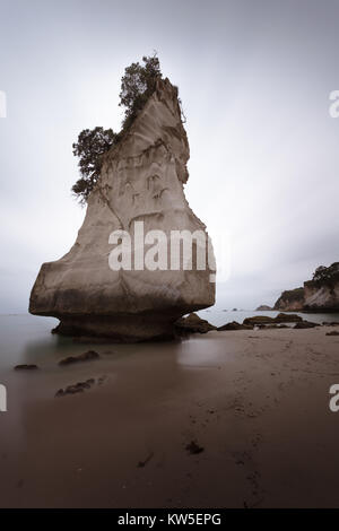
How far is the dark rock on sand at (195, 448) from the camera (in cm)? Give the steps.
Endpoints: (190, 441), (201, 453)
Physical size ≈ 12.2 cm
Size in the image = √((201 − 190)² + (453 − 441)²) = 16 px
Focal length ≈ 210 px
Depth = focal length × physical size ÷ size in the image = 210 × 12.2 ÷ 16 = 160.1 cm
